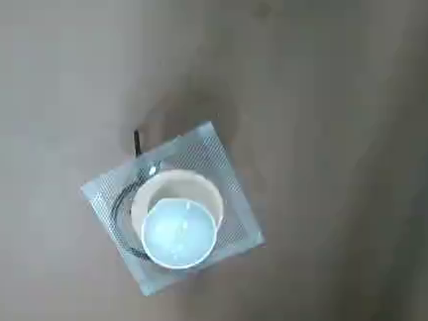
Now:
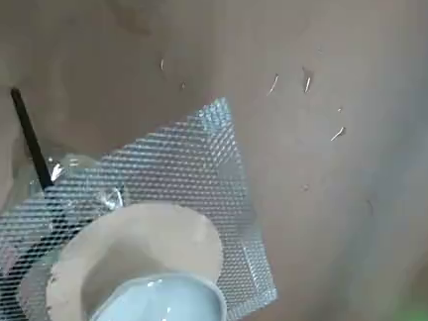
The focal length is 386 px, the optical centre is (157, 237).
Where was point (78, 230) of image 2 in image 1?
[146, 180]
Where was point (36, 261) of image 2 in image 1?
[127, 193]
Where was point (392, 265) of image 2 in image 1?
out of view
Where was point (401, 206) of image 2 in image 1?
out of view
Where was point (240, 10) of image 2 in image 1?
[266, 85]
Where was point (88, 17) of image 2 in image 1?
[176, 95]
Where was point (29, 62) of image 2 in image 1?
[144, 118]
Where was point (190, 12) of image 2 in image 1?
[234, 89]
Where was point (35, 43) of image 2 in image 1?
[148, 108]
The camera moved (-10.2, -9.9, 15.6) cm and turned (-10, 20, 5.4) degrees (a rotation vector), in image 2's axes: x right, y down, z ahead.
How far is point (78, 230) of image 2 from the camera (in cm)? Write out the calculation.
Same point in image 1: (146, 180)
Lens distortion: small
Corrected for the turn = (146, 180) rotated by (10, -20, -5.4) degrees = (-10, 109)
Parallax in y = 109 − 230 = -121 px
Pixels from centre = 109 − 237 = -128 px
Depth = (focal length × move down − pixels from centre × move ahead) / parallax = (386 × (-9.9) − (-128) × 15.6) / (-121) = (-3821.4 − (-1996.8)) / (-121) = -1824.6 / (-121) = 15.1 cm
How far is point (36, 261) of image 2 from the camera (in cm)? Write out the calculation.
Same point in image 1: (127, 193)
Lens distortion: small
Corrected for the turn = (127, 193) rotated by (10, -20, -5.4) degrees = (-31, 124)
Parallax in y = 124 − 261 = -137 px
Pixels from centre = 124 − 237 = -113 px
Depth = (focal length × move down − pixels from centre × move ahead) / parallax = (386 × (-9.9) − (-113) × 15.6) / (-137) = (-3821.4 − (-1762.8)) / (-137) = -2058.6 / (-137) = 15.0 cm
